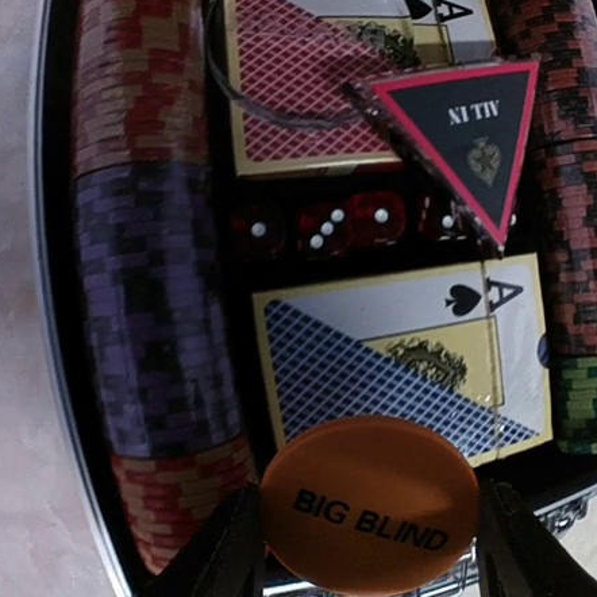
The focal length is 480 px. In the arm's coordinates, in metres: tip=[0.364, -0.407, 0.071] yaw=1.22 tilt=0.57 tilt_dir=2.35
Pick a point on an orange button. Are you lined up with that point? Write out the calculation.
Orange button: pixel (370, 496)
Where the gripper would land: (367, 509)
Offset right in the image ≈ -0.001 m
Offset up in the image ≈ 0.006 m
Image right, in the arm's axes = (cos(yaw), sin(yaw)) = (cos(1.22), sin(1.22)) = (0.344, 0.939)
Image up, in the arm's axes = (-sin(yaw), cos(yaw)) = (-0.939, 0.344)
Move = offset right × image right + offset up × image up = -0.001 × (0.344, 0.939) + 0.006 × (-0.939, 0.344) = (-0.006, 0.001) m
New position = tip + move = (0.364, -0.407) + (-0.006, 0.001) = (0.358, -0.406) m
Distance to move = √((-0.006)² + 0.001²) = 0.006 m
Lined up (within 0.02 m)? 0.006 < 0.02, so yes
